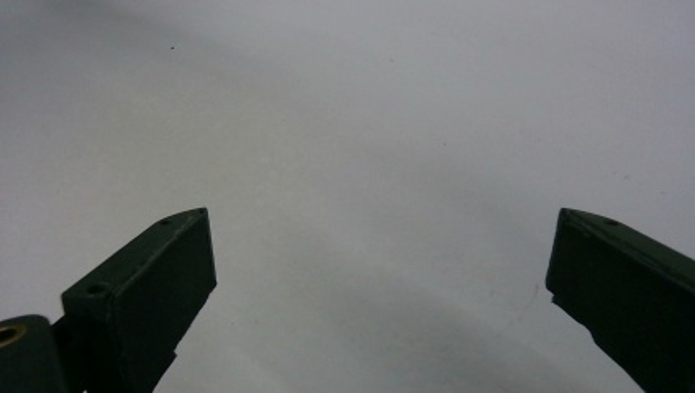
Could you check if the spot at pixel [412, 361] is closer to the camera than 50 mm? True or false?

false

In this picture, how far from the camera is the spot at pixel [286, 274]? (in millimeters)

144 mm

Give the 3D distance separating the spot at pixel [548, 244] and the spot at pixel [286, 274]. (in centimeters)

10.9 cm

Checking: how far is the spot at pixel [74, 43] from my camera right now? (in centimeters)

26.6 cm

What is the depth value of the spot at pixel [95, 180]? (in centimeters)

18.0 cm

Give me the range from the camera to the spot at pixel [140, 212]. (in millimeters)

166 mm

